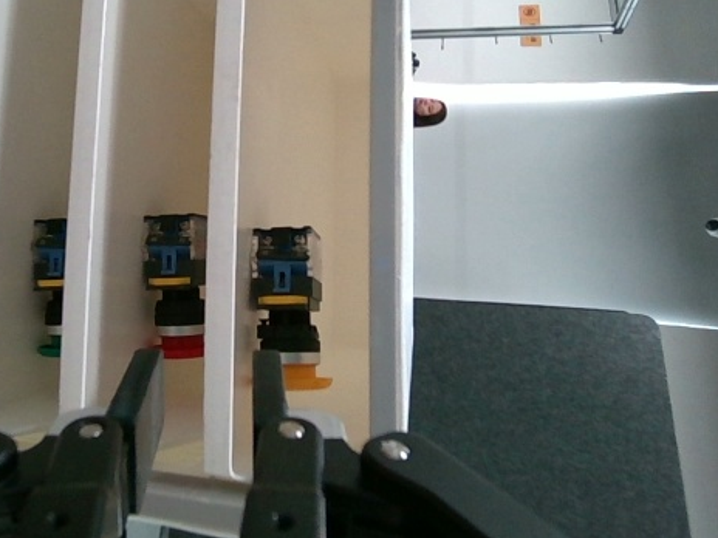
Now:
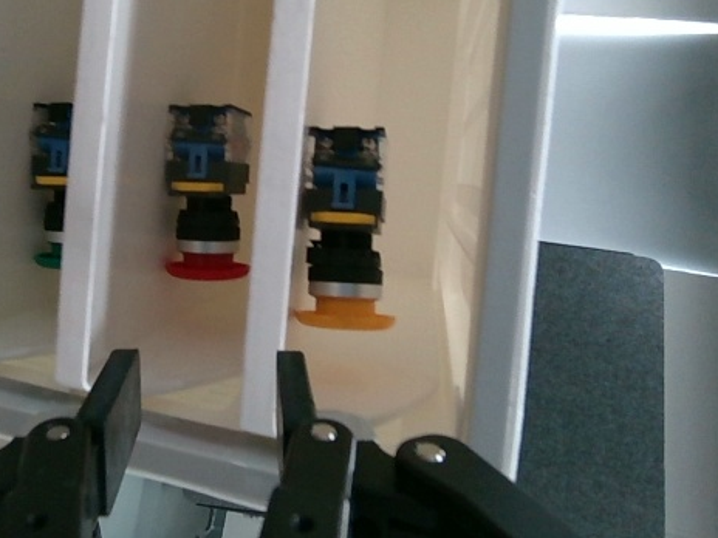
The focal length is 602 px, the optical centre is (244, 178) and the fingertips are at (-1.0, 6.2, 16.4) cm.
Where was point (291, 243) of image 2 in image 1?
[234, 322]
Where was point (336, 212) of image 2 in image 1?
[276, 296]
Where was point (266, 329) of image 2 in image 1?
[219, 394]
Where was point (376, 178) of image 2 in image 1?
[307, 266]
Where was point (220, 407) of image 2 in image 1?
[190, 464]
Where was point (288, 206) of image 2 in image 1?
[229, 294]
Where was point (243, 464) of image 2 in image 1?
[206, 500]
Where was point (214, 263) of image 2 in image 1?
[187, 344]
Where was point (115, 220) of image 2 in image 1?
[103, 313]
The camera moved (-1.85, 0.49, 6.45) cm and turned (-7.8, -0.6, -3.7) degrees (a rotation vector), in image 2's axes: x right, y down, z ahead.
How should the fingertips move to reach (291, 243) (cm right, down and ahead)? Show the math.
Match in image 1: (234, 322)
Lens distortion: small
With the camera's turn undone = (234, 322) rotated by (7.8, 0.6, 3.7) degrees = (234, 237)
Shift in x = 234 - 291 = -57 px
Pixels from centre = 234 - 244 = -10 px
Depth = (focal length × move right - pixels from centre × move ahead) / shift = (602 × (-1.85) - (-10) × 6.45) / (-57) = (-1113.7 - (-64.5)) / (-57) = -1049.2 / (-57) = 18.4 cm
Right of the camera = (x - centre x) × depth / focal length = (291 - 244) × 18.4 / 602 = 1.4 cm
Down from the camera = (y - centre y) × depth / focal length = (243 - 178) × 18.4 / 602 = 2.0 cm
From the fingertips = (right, down, depth) - fingertips = (1.4, 2.0, 18.4) - (-1.0, 6.2, 16.4) = (2.4, -4.2, 2.0) cm
Between the fingers? no
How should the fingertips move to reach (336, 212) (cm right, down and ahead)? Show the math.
Match in image 1: (276, 296)
Lens distortion: small
With the camera's turn undone = (276, 296) rotated by (7.8, 0.6, 3.7) degrees = (277, 215)
Shift in x = 277 - 336 = -59 px
Pixels from centre = 277 - 244 = 33 px
Depth = (focal length × move right - pixels from centre × move ahead) / shift = (602 × (-1.85) - 33 × 6.45) / (-59) = (-1113.7 - 212.85) / (-59) = -1326.55 / (-59) = 22.5 cm
Right of the camera = (x - centre x) × depth / focal length = (336 - 244) × 22.5 / 602 = 3.4 cm
Down from the camera = (y - centre y) × depth / focal length = (212 - 178) × 22.5 / 602 = 1.3 cm
From the fingertips = (right, down, depth) - fingertips = (3.4, 1.3, 22.5) - (-1.0, 6.2, 16.4) = (4.4, -4.9, 6.1) cm
Between the fingers? no
